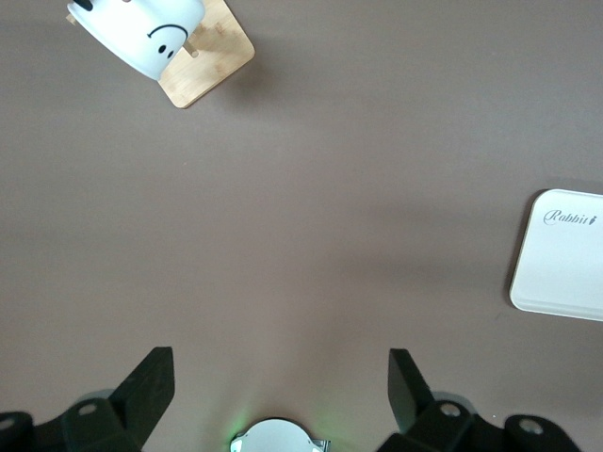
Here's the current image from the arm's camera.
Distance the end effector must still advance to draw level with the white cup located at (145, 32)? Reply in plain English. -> In the gripper's forward direction, the gap from the tips to the white cup located at (145, 32) measures 18.3 cm.
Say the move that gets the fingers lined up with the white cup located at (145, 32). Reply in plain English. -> To line the gripper up with the white cup located at (145, 32), it should move 13.4 cm to the left and 22.6 cm up.
